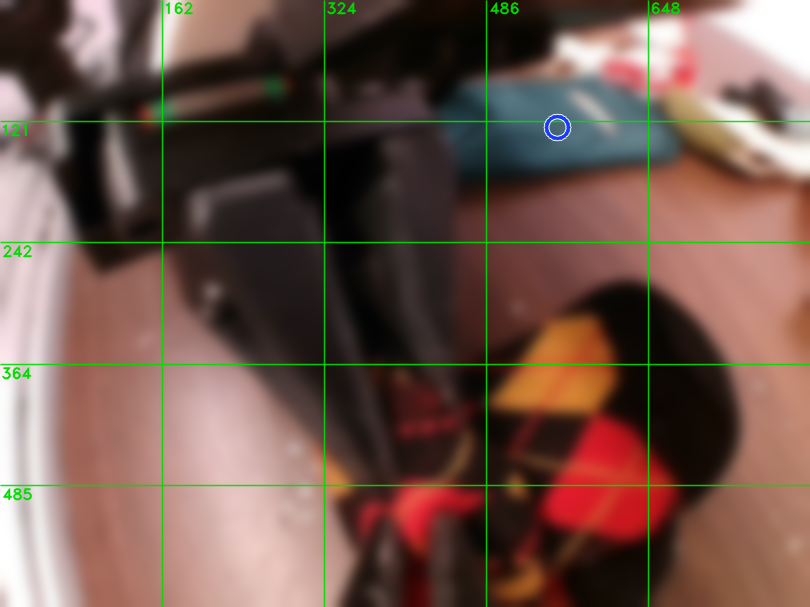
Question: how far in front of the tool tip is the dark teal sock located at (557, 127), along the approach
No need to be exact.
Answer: About 172 mm.

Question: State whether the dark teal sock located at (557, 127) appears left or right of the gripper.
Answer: Right.

